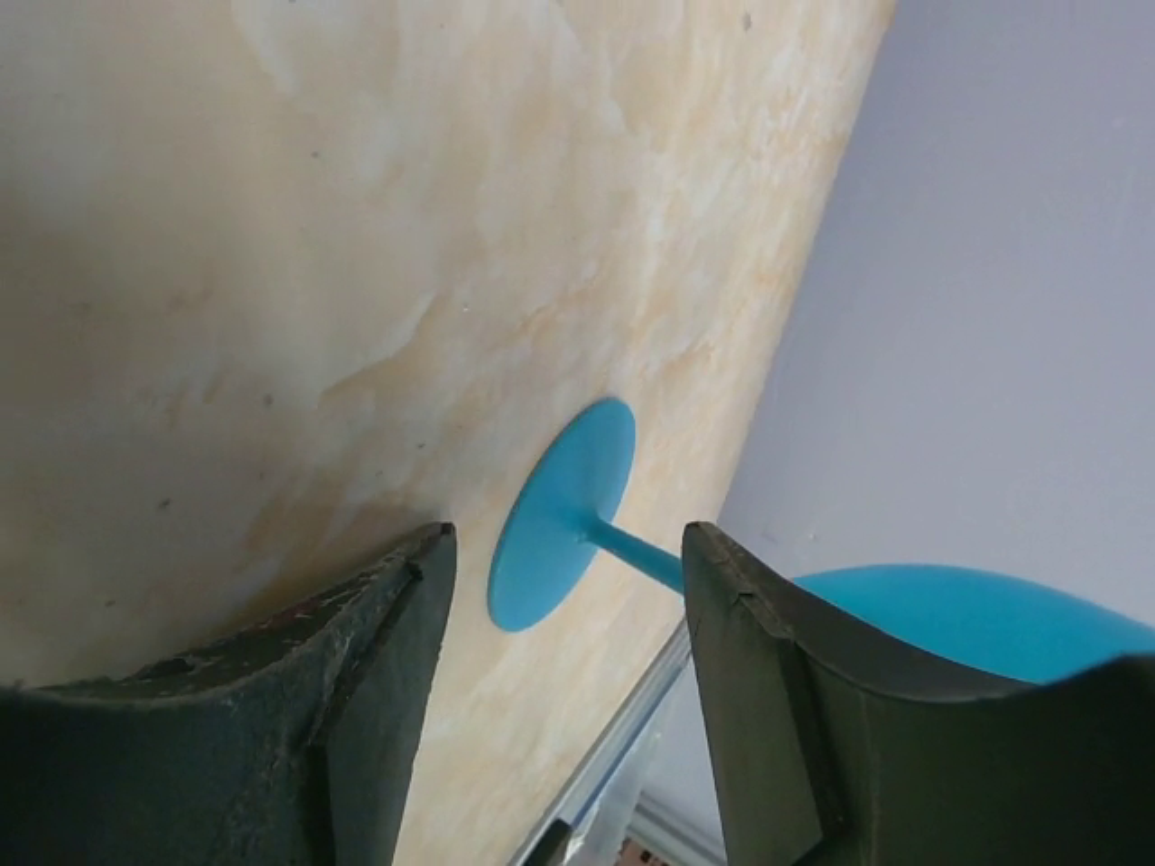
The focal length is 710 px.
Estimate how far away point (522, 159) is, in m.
0.120
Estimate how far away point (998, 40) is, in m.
0.322
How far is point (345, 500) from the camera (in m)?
0.117
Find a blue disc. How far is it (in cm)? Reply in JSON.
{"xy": [574, 486], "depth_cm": 19.9}
